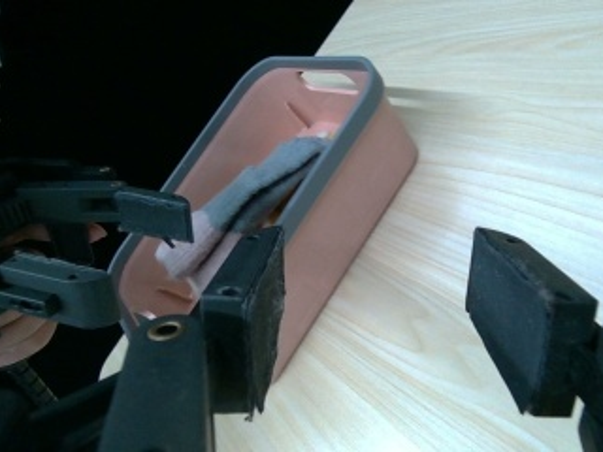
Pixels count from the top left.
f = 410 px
1. What's the distance to point (270,76) from the camera position? Give it in centimetres. Tell me briefly.
41.0cm or so.
2. is point (532,191) nearer to camera compared to point (293,172)
(Y/N)
Y
3. Check which of point (438,189) and point (245,362) is farther from the camera. Answer in a sentence.
Point (438,189) lies farther out.
4. How far off is point (336,330) from whoever took this picture? Give it in centimetres. Tell me briefly.
Around 30.8cm.
5. Let me know the depth of point (575,326). Give it in centimetres. Tell me briefly.
Looks like 6.3cm.
